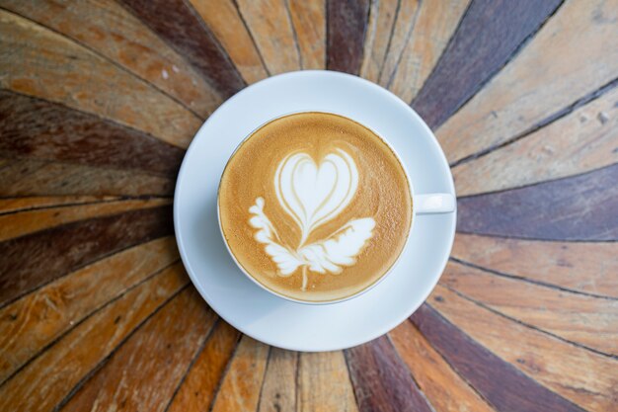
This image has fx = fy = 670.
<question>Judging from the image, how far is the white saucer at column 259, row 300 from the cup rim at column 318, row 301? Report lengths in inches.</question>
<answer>1.7</answer>
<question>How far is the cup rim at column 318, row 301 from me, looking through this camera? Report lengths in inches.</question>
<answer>12.9</answer>
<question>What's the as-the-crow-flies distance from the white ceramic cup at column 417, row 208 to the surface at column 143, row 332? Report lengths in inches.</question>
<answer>6.4</answer>
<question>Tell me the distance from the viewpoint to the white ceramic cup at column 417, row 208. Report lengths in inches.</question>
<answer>13.4</answer>
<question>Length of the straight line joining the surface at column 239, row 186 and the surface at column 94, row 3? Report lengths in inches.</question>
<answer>5.4</answer>
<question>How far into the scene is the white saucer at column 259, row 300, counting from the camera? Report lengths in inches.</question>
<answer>14.1</answer>
